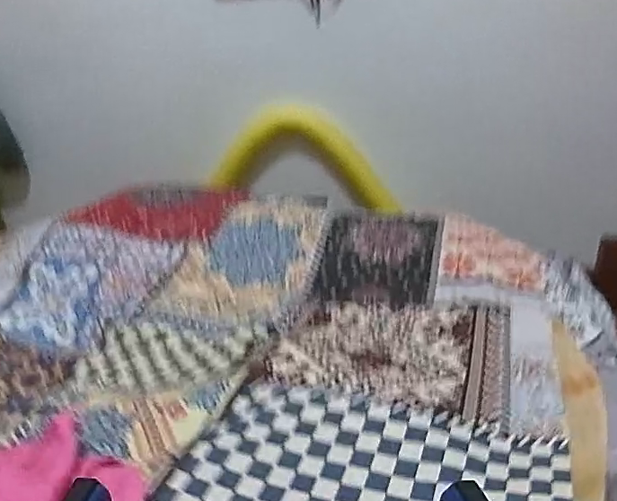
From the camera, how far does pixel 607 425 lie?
1.424 ft

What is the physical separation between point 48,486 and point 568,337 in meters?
0.522

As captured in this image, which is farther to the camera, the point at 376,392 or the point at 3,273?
the point at 3,273

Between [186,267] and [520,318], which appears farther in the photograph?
[186,267]

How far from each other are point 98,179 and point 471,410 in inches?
58.47

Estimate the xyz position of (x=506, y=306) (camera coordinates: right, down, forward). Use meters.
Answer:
(0.212, 0.054, 0.569)

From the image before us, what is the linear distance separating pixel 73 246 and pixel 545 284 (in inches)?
24.27

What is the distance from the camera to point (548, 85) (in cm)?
129.9

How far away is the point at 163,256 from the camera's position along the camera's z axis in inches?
27.95

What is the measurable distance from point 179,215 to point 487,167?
0.938 meters

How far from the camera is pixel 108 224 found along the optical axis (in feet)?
2.508

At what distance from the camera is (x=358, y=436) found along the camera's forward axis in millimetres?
360

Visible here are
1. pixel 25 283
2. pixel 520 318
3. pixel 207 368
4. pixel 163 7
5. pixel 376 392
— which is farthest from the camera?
pixel 163 7

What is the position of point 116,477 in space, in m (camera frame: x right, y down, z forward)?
(-0.123, 0.142, 0.318)

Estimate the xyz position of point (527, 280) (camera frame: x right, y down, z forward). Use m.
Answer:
(0.258, 0.028, 0.621)

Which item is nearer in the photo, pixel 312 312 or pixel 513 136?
pixel 312 312

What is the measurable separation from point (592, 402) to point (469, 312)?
6.38 inches

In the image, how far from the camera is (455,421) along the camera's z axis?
0.375m

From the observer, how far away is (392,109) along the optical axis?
140.7 centimetres

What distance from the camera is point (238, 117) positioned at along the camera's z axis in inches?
58.26

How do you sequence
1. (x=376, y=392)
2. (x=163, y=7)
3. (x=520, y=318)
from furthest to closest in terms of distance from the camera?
1. (x=163, y=7)
2. (x=520, y=318)
3. (x=376, y=392)

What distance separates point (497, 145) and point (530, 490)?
4.020ft

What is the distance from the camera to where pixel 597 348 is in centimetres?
56.3
